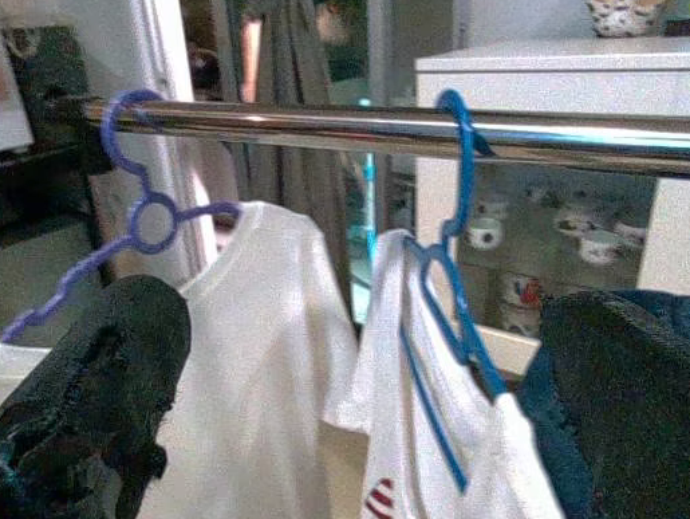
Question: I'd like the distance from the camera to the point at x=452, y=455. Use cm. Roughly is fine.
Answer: The depth is 26 cm.

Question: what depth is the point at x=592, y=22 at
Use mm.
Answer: 885 mm from the camera.

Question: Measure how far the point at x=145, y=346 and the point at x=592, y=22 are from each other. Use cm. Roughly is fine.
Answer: roughly 99 cm

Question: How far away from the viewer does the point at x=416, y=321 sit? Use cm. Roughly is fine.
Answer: Roughly 33 cm from the viewpoint.

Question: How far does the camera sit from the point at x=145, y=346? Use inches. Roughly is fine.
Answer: Roughly 3 in.

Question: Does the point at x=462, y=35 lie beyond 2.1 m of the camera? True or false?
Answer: false

